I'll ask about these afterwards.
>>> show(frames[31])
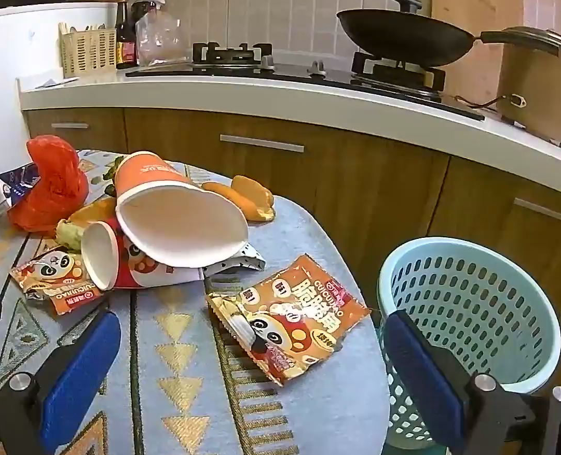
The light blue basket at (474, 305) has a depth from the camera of 17 inches.
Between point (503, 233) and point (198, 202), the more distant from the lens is point (503, 233).
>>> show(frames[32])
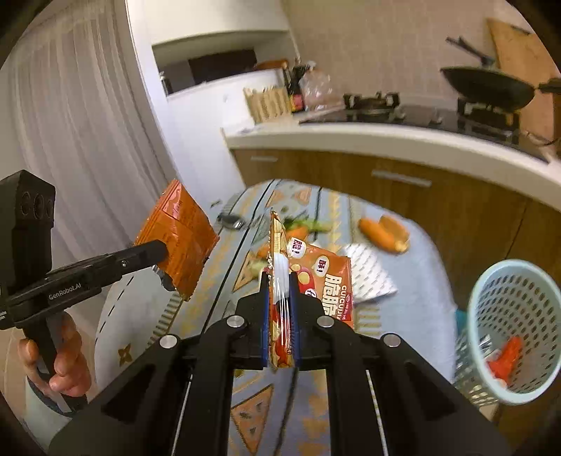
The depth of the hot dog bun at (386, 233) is 11 inches.
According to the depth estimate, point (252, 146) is 29 inches from the camera.
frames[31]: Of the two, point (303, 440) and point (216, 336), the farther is point (216, 336).
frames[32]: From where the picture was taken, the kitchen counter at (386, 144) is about 15 inches away.
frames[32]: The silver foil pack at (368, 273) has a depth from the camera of 9 inches.
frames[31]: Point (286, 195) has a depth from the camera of 21 inches.
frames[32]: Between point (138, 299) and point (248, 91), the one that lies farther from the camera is point (248, 91).
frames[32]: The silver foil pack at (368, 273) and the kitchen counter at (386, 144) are 11 inches apart.
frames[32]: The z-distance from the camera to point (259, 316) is 3 inches.
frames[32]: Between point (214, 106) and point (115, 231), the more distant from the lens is point (115, 231).
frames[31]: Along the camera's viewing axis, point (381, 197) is 20 inches out.
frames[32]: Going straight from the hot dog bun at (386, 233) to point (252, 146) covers 23 inches.
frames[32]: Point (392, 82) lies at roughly 27 inches from the camera.
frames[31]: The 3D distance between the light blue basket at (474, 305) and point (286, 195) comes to 15 inches.
